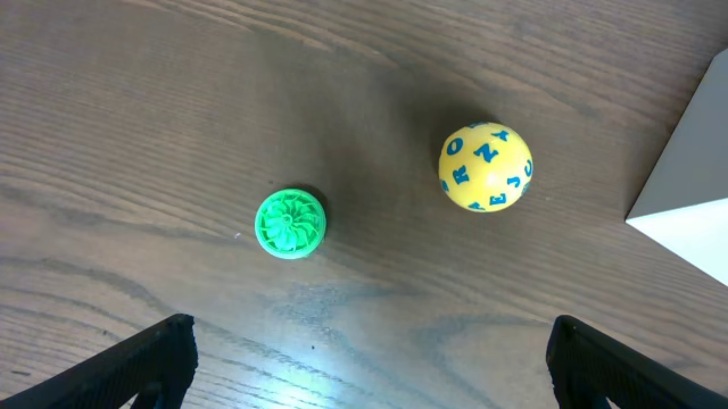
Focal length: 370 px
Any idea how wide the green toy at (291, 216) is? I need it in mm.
51
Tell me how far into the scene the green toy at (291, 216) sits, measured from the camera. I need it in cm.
26.8
